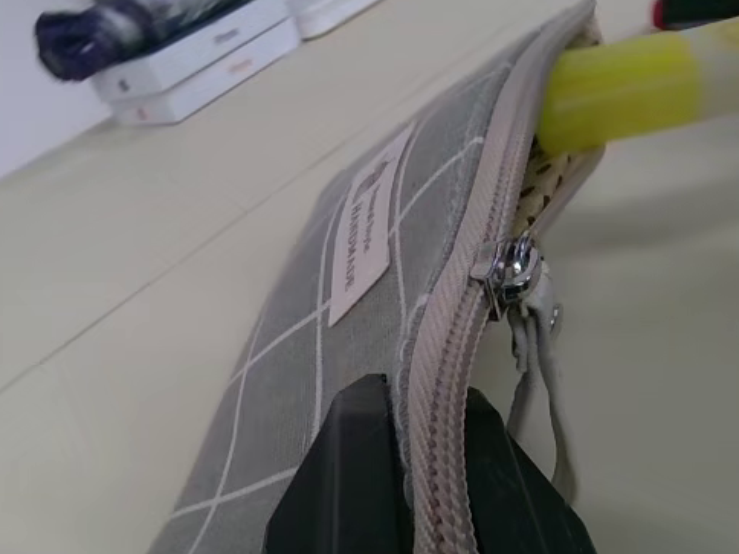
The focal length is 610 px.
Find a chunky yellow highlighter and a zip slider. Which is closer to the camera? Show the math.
Chunky yellow highlighter: at (645, 84), depth ≈ 13.8 cm
Zip slider: at (506, 264), depth ≈ 8.4 cm
Comparison: 8.4 < 13.8
Closer: zip slider
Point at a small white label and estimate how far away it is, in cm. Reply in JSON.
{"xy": [361, 263], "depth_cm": 13.8}
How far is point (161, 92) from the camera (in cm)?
48.0
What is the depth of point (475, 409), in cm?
7.5
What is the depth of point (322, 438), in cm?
7.5
